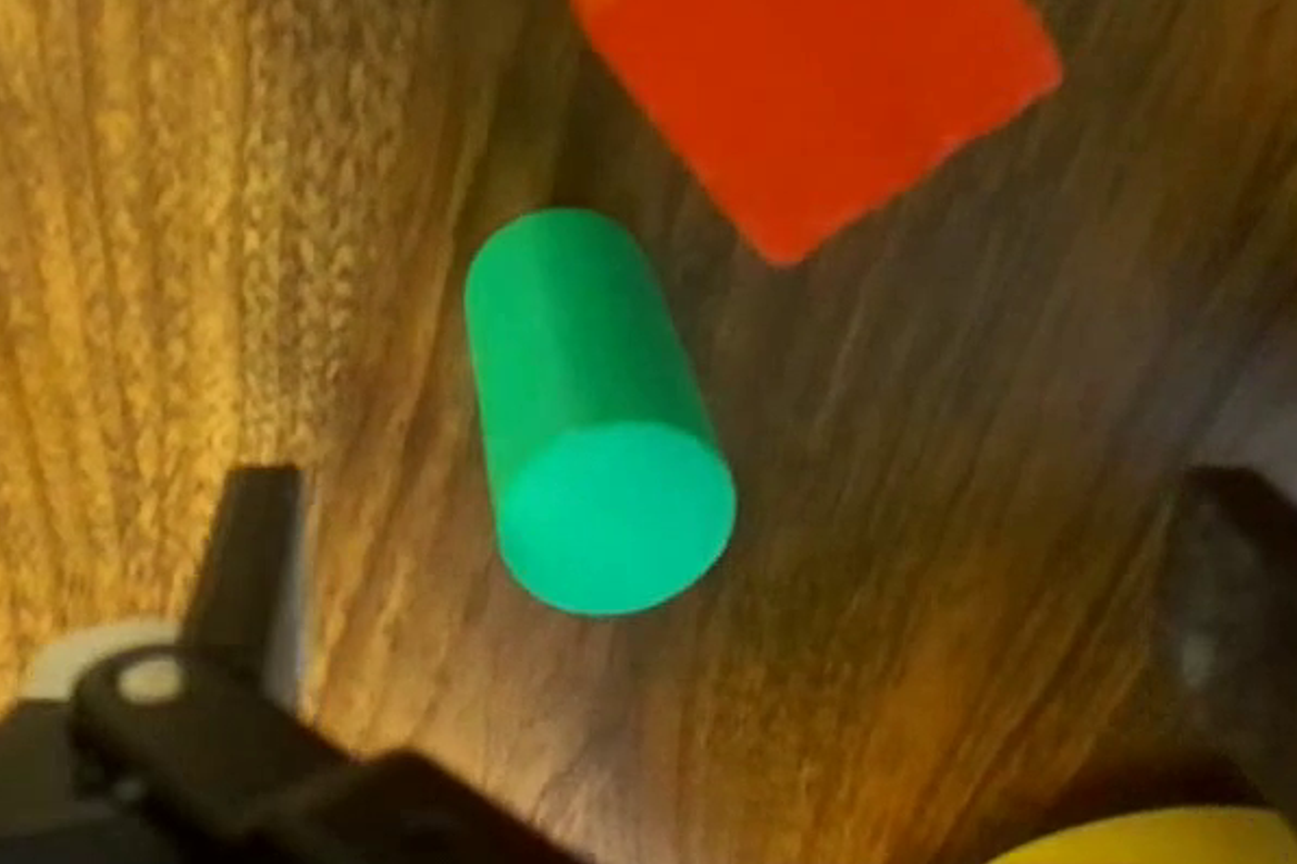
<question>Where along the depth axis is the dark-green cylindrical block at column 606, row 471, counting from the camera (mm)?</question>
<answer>184 millimetres.</answer>
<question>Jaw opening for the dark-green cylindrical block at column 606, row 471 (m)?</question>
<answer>0.027 metres.</answer>
